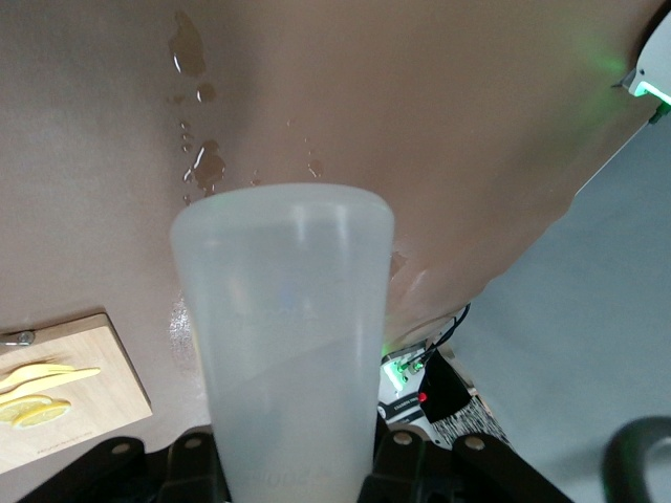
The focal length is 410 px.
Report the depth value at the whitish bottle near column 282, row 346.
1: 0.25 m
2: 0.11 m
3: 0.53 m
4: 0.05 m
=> 2
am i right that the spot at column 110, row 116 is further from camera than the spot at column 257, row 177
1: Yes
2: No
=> 2
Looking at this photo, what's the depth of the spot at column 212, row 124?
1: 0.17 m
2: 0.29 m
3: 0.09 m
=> 2
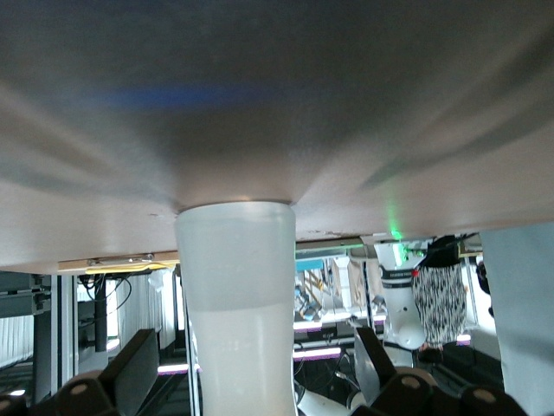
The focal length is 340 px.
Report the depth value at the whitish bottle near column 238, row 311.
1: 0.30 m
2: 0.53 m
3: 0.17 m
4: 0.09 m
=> 3
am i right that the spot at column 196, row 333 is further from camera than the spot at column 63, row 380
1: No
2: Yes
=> 1
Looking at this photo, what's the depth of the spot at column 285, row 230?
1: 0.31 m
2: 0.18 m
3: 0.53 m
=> 2
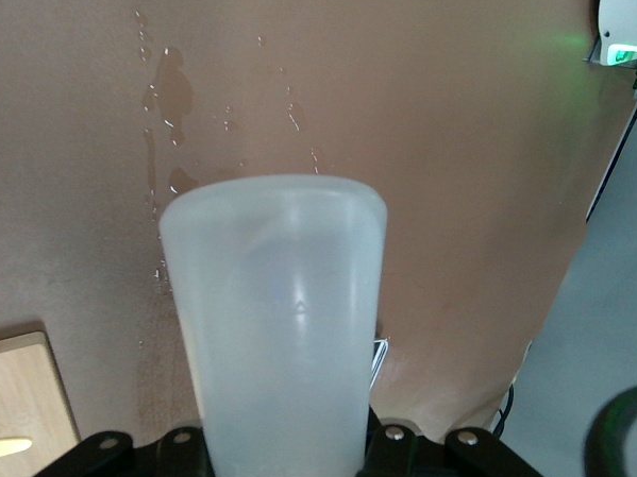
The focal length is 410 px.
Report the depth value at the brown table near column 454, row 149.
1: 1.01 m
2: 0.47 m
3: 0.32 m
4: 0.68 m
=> 2
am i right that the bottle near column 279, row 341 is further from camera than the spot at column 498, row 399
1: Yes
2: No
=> 2
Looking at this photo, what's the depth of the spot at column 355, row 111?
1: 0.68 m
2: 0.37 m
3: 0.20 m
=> 2
